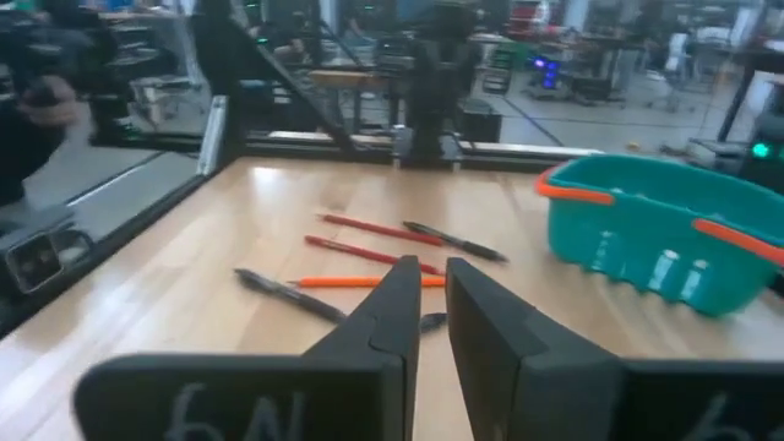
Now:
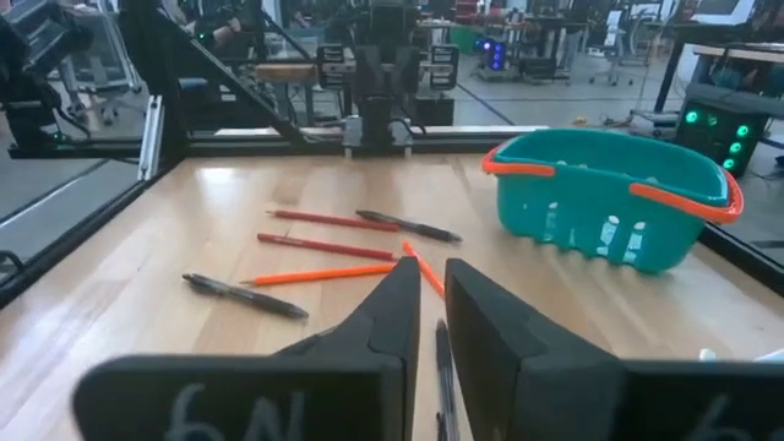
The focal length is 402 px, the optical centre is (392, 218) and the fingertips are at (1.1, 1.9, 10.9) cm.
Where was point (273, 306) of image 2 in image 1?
[318, 309]
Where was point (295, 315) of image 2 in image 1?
[339, 319]
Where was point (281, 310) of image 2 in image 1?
[325, 313]
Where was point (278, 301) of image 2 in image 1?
[323, 304]
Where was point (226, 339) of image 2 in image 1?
[271, 337]
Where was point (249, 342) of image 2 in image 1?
[293, 341]
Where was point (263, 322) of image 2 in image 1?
[308, 324]
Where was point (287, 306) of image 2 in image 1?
[331, 310]
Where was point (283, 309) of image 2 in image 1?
[327, 312]
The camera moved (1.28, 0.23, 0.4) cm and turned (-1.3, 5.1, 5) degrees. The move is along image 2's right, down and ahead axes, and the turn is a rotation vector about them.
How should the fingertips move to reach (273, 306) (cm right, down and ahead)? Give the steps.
Match in image 1: (318, 309)
Lens distortion: small
Without the rotation = (318, 309) rotated by (1.3, -5.1, -5) degrees = (289, 309)
Shift in x = 289 - 273 = 16 px
Pixels from centre = 289 - 392 = -103 px
Depth = (focal length · move right - pixels from centre · move ahead) / shift = (402 · 1.28 - (-103) · 0.4) / 16 = (514.56 - (-41.2)) / 16 = 555.76 / 16 = 34.7 cm
Right of the camera = (x - centre x) · depth / focal length = (273 - 392) · 34.7 / 402 = -10.3 cm
Down from the camera = (y - centre y) · depth / focal length = (306 - 218) · 34.7 / 402 = 7.6 cm
From the fingertips = (right, down, depth) - fingertips = (-10.3, 7.6, 34.7) - (1.1, 1.9, 10.9) = (-11.4, 5.7, 23.8) cm
Between the fingers? no
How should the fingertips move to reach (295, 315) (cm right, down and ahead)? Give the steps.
Match in image 1: (339, 319)
Lens distortion: small
Without the rotation = (339, 319) rotated by (1.3, -5.1, -5) degrees = (311, 317)
Shift in x = 311 - 295 = 16 px
Pixels from centre = 311 - 392 = -81 px
Depth = (focal length · move right - pixels from centre · move ahead) / shift = (402 · 1.28 - (-81) · 0.4) / 16 = (514.56 - (-32.4)) / 16 = 546.96 / 16 = 34.2 cm
Right of the camera = (x - centre x) · depth / focal length = (295 - 392) · 34.2 / 402 = -8.3 cm
Down from the camera = (y - centre y) · depth / focal length = (315 - 218) · 34.2 / 402 = 8.3 cm
From the fingertips = (right, down, depth) - fingertips = (-8.3, 8.3, 34.2) - (1.1, 1.9, 10.9) = (-9.4, 6.4, 23.3) cm
Between the fingers? no
